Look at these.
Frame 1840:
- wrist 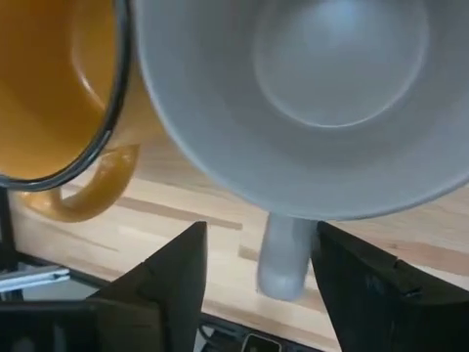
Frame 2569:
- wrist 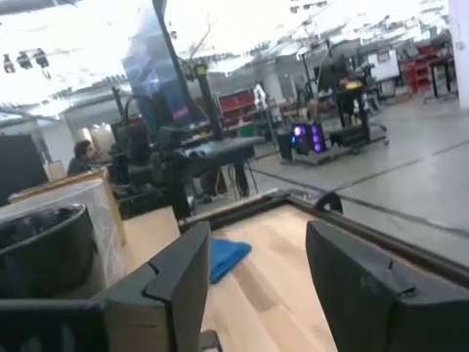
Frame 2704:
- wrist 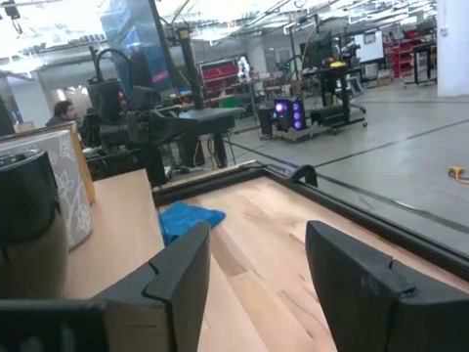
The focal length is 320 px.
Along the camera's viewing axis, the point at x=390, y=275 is 0.07 m out.
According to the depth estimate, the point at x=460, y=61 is 4.92 m from the camera.
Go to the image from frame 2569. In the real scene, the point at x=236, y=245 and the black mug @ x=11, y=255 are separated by 0.52 m, point to point.
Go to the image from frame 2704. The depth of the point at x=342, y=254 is 0.08 m.
